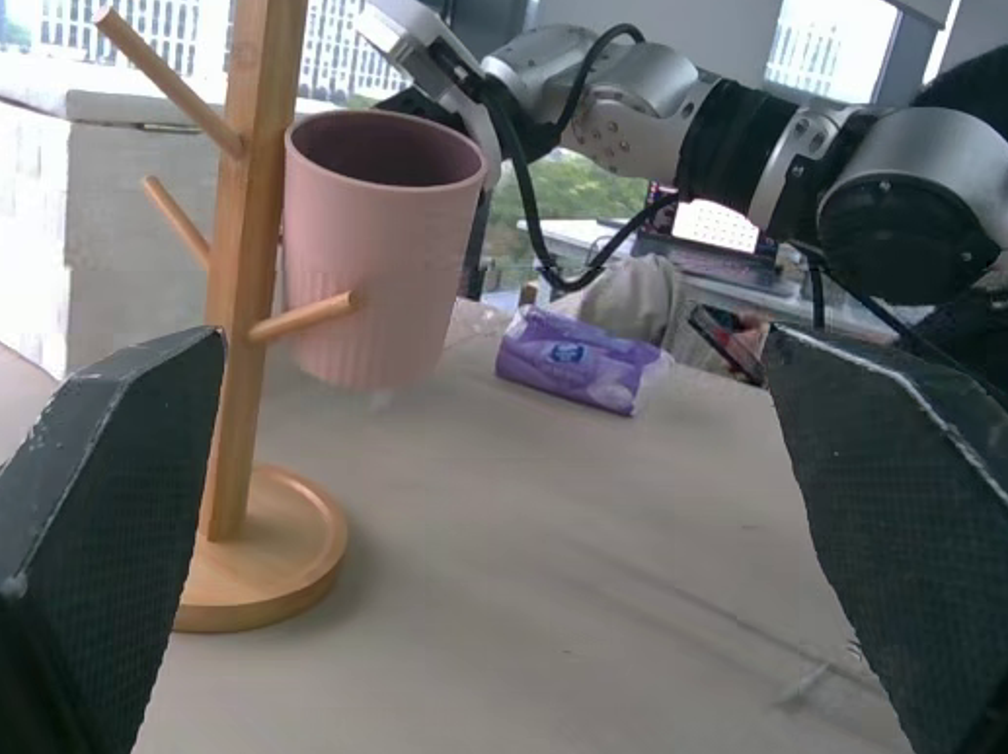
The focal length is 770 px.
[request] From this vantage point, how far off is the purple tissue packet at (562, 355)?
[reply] About 0.625m from the camera.
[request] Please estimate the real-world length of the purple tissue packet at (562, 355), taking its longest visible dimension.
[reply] About 0.119m.
